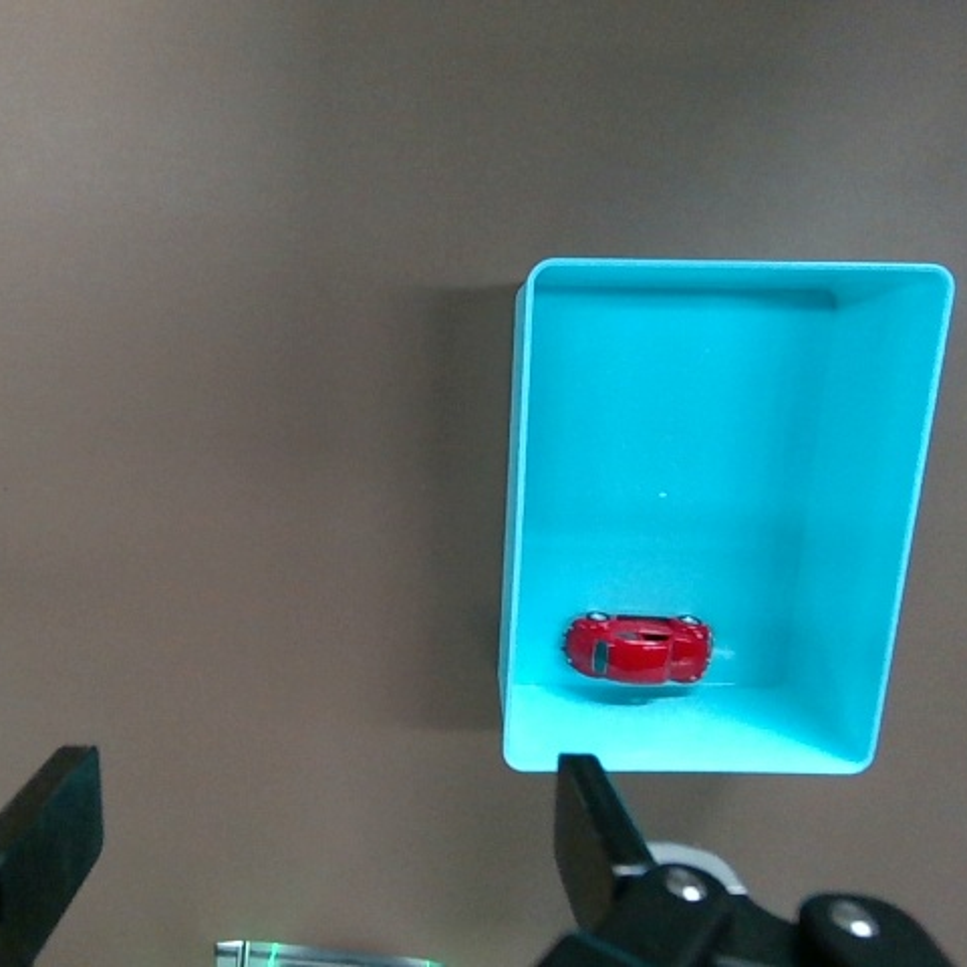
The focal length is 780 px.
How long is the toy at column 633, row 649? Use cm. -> 10.0 cm
